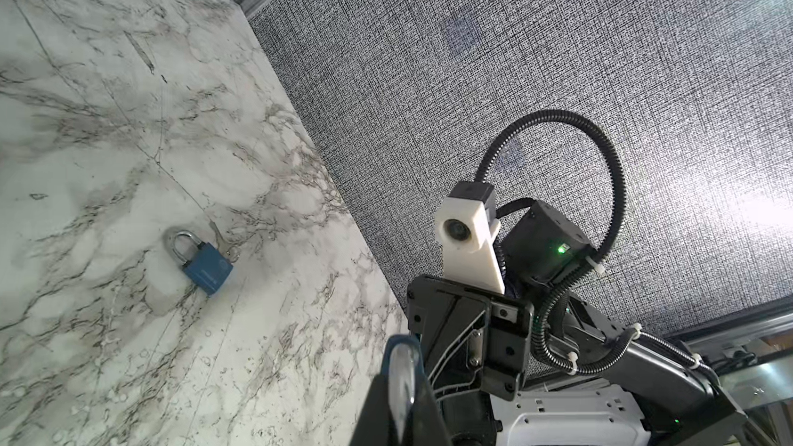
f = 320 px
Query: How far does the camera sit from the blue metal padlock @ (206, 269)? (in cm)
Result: approximately 29.8cm
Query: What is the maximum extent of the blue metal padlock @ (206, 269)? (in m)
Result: approximately 0.063m
